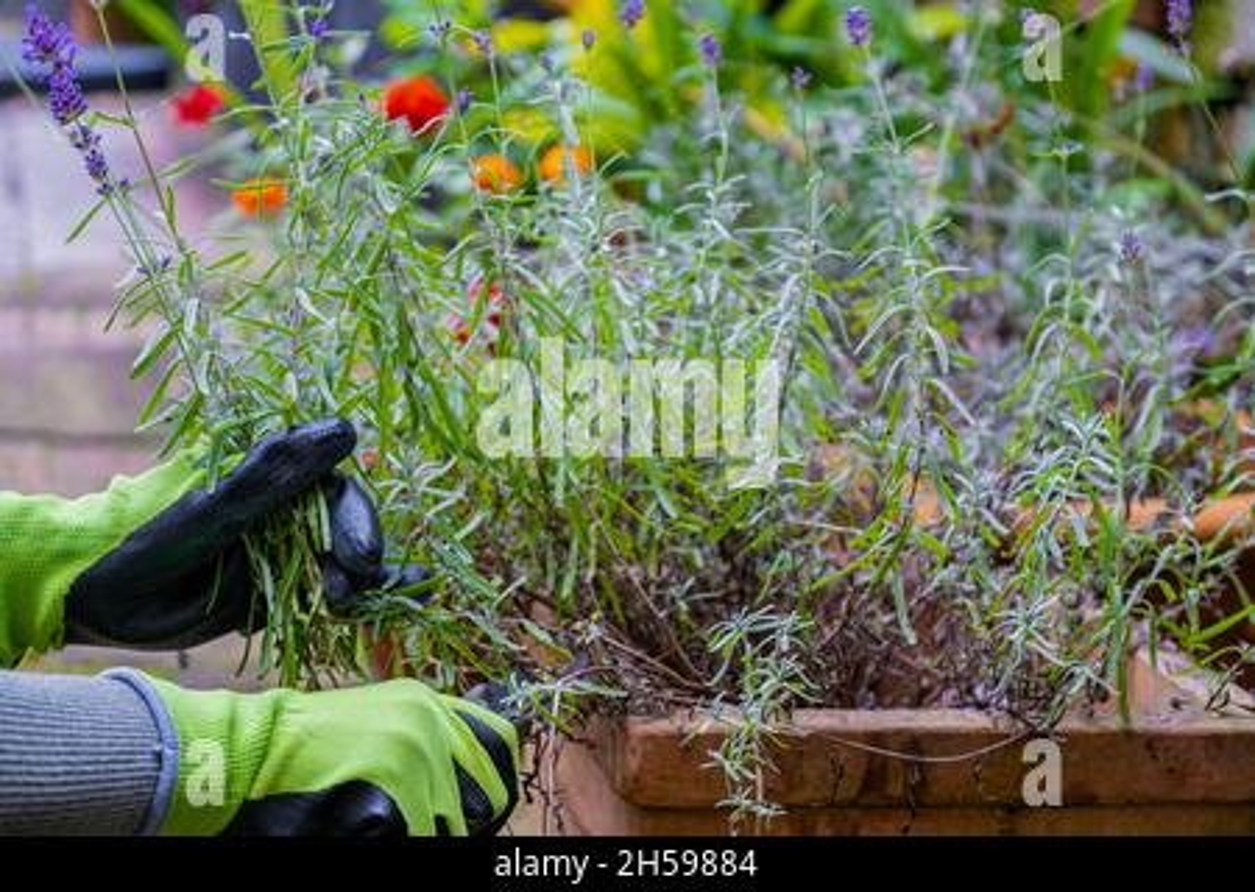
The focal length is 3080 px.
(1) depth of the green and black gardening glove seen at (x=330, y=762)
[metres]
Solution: 1.09
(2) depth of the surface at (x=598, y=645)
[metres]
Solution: 1.23
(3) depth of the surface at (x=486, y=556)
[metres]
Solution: 1.29
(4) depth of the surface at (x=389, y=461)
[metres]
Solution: 1.24
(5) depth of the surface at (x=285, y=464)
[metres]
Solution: 1.14
